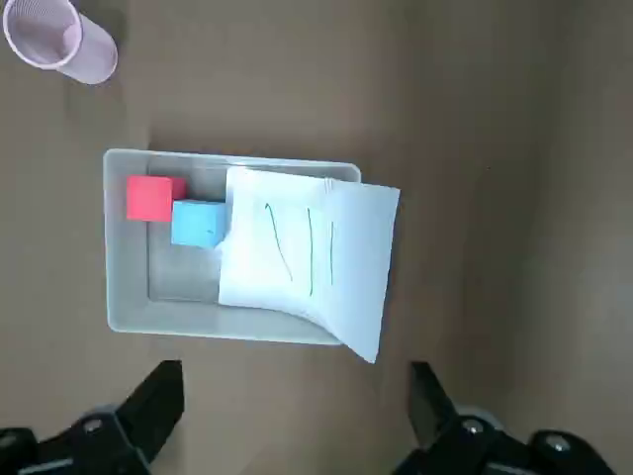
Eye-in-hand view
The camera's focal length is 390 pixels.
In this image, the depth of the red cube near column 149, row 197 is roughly 519 millimetres.
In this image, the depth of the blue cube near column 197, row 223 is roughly 528 millimetres.
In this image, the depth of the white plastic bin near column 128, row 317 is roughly 536 millimetres.
